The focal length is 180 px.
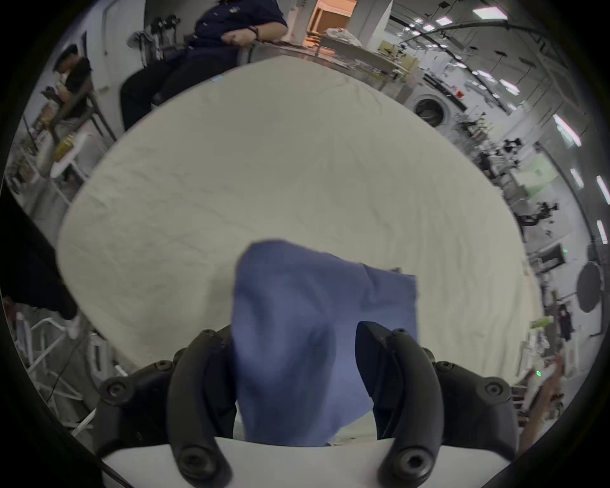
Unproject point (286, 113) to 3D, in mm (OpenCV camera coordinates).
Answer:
(-41, -283, 321)

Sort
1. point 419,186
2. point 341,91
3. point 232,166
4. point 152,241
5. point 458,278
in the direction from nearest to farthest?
point 152,241 → point 232,166 → point 458,278 → point 419,186 → point 341,91

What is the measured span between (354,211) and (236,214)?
0.165 meters

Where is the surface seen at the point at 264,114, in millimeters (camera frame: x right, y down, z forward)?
(-84, -267, 301)

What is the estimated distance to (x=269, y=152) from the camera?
26.0cm

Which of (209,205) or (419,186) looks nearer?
(209,205)

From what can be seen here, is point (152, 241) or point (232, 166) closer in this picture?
point (152, 241)

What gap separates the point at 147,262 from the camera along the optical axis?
0.512ft

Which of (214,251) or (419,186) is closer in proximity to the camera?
(214,251)

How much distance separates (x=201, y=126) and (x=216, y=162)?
115 mm

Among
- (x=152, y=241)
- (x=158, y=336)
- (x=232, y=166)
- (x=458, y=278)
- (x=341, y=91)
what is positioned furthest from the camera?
(x=341, y=91)

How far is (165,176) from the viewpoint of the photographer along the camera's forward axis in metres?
0.198

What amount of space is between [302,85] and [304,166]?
0.394 meters

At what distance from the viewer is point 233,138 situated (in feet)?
0.834

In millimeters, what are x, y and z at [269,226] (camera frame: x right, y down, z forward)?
(-43, -21, 213)

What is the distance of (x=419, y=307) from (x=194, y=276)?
0.311 m

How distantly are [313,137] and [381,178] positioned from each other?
15.2 centimetres

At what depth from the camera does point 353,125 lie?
0.371 metres

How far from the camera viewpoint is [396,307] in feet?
0.722

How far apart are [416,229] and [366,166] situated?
0.153 m

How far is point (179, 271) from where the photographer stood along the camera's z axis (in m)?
0.165

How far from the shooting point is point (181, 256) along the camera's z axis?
171 mm

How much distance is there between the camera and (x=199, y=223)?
7.48 inches
